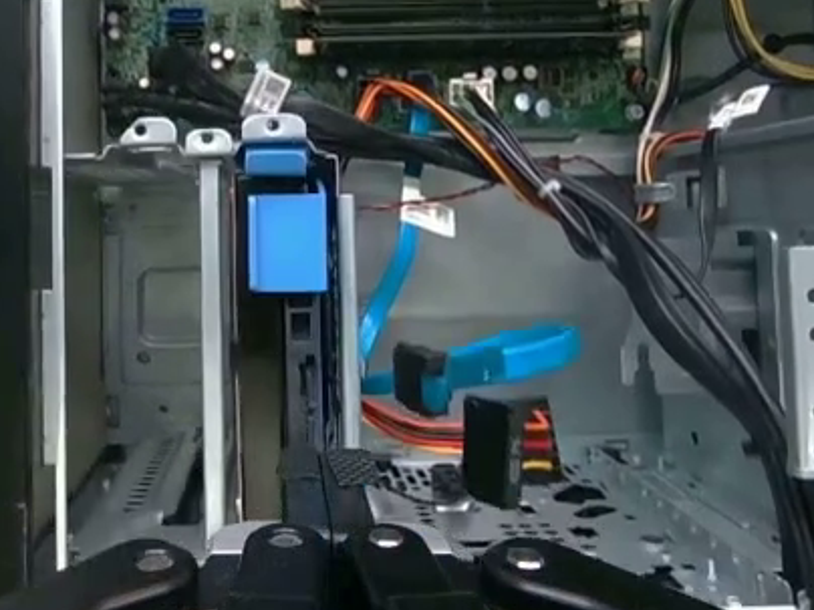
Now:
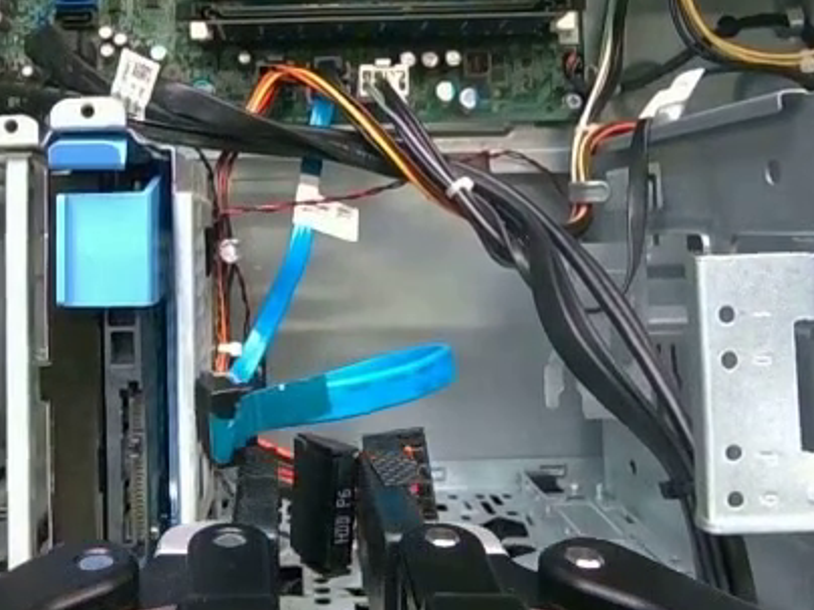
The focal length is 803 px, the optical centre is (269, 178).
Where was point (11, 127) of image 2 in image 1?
[206, 139]
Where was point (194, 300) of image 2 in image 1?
[353, 287]
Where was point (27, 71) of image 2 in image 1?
[144, 83]
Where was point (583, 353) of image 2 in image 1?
[677, 334]
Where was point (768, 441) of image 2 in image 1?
out of view
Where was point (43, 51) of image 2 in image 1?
[171, 66]
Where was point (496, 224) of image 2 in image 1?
[583, 222]
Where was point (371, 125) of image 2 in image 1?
[470, 134]
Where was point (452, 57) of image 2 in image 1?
[529, 71]
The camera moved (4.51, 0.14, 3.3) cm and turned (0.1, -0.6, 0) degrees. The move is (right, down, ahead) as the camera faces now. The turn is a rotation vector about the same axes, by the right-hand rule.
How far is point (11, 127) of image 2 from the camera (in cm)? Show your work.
In image 1: (206, 139)
Lens distortion: small
With the camera's turn undone = (206, 139) rotated by (-0.1, 0.6, 0) degrees = (214, 140)
Shift in x = 214 − 11 = 203 px
Pixels from centre = 214 − 269 = -55 px
Depth = (focal length × move right − pixels from centre × move ahead) ÷ shift = (803 × 4.51 − (-55) × 3.3) ÷ 203 = (3621.53 − (-181.5)) ÷ 203 = 3803.03 ÷ 203 = 18.7 cm
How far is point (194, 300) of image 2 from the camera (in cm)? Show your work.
In image 1: (353, 287)
Lens distortion: small
With the camera's turn undone = (353, 287) rotated by (-0.1, 0.6, 0) degrees = (362, 289)
Shift in x = 362 − 194 = 168 px
Pixels from centre = 362 − 269 = 93 px
Depth = (focal length × move right − pixels from centre × move ahead) ÷ shift = (803 × 4.51 − 93 × 3.3) ÷ 168 = (3621.53 − 306.9) ÷ 168 = 3314.63 ÷ 168 = 19.7 cm
